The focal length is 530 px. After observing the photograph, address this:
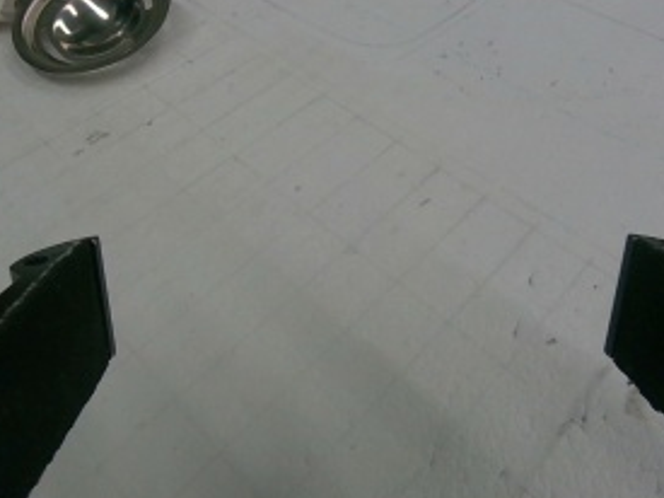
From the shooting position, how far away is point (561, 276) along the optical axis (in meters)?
0.167

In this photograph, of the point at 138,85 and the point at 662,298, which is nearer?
the point at 662,298

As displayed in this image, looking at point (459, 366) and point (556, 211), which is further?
point (556, 211)

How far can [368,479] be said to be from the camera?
132 millimetres

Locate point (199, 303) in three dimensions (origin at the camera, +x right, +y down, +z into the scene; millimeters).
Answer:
(-41, 17, 158)

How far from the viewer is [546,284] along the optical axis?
0.165m

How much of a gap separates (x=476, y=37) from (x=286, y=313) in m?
0.160

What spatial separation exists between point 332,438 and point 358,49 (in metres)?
0.167

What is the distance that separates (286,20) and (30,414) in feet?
0.724

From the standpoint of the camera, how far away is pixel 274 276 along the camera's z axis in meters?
0.164

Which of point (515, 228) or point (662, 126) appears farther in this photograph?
point (662, 126)

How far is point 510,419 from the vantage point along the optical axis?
142 mm

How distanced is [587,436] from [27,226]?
0.596 feet

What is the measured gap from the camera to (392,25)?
0.792ft

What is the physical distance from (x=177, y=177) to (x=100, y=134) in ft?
0.135

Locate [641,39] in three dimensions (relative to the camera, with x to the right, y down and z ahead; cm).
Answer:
(13.7, -9.3, 23.8)

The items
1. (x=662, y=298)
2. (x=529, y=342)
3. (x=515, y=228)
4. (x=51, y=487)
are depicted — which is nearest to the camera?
(x=662, y=298)

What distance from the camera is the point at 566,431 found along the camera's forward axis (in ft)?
0.460

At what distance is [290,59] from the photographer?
22.7cm

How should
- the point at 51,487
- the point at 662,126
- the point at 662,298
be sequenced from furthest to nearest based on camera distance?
the point at 662,126 → the point at 51,487 → the point at 662,298

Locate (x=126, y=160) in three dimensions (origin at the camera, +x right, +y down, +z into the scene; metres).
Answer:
(-0.077, -0.033, 0.191)

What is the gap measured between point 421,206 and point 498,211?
2.6 cm

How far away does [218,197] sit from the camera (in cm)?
18.2
